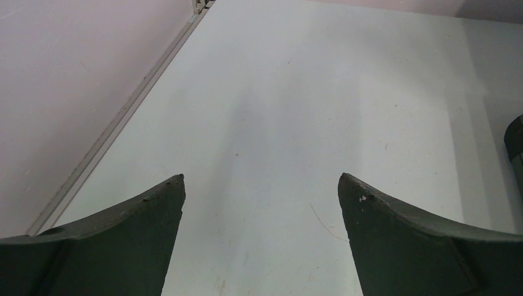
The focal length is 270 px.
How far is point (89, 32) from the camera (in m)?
0.316
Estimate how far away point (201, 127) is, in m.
0.309
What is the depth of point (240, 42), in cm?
39.8
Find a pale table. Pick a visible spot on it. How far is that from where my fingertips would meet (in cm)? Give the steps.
Where the fingertips would meet: at (260, 182), depth: about 14.9 cm
Pale table: at (277, 92), depth: about 33.6 cm
Ahead = object depth - fingertip depth = 33.6 - 14.9 = 18.7 cm
Right of the fingertips: about 2.0 cm
Down from the fingertips: about -8.9 cm
Distance = sqrt(ahead^2 + right^2 + down^2) = sqrt(18.7^2 + 2.0^2 + (-8.9)^2) = 20.8 cm
